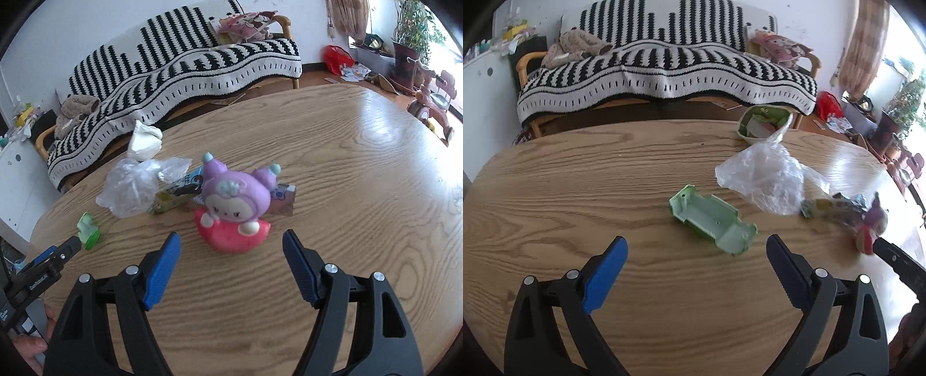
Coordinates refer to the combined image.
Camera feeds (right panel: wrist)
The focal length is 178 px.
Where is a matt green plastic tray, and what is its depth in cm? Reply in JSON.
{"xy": [713, 224], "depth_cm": 14.9}
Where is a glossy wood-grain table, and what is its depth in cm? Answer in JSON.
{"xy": [578, 188], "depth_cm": 18.0}
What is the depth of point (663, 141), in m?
0.246
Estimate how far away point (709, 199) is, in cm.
16.4
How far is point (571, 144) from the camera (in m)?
0.228
